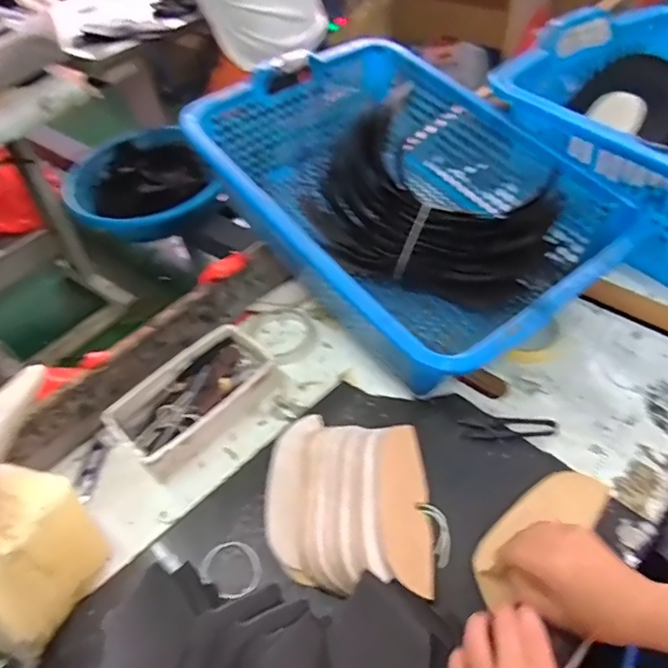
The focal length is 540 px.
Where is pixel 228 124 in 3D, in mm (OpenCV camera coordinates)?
(-140, -276, 719)

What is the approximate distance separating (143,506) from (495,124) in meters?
0.637

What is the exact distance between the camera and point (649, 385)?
0.628 m

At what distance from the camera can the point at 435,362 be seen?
49.6 cm

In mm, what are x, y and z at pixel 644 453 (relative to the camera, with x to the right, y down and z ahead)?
(328, 126, 574)

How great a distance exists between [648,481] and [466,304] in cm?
27.3

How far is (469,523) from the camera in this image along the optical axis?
20.82 inches

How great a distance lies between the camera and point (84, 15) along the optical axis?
5.442ft

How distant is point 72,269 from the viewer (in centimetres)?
192.7

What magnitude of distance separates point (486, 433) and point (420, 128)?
47.0cm

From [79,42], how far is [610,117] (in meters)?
1.425

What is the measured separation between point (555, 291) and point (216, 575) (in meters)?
0.420

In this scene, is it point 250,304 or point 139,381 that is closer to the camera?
point 139,381

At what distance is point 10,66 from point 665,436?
5.350 feet

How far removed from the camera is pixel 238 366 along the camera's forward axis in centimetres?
68.2

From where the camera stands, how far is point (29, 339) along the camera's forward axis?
1868mm

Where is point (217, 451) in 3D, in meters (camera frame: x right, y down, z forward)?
(-0.134, 0.135, 0.623)

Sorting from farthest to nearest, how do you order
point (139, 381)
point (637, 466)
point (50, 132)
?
point (50, 132)
point (139, 381)
point (637, 466)

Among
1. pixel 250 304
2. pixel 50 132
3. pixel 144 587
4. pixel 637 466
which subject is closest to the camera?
pixel 144 587

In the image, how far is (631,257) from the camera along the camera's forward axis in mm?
720

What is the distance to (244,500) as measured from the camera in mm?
569

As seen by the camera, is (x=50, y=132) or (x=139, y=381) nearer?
(x=139, y=381)
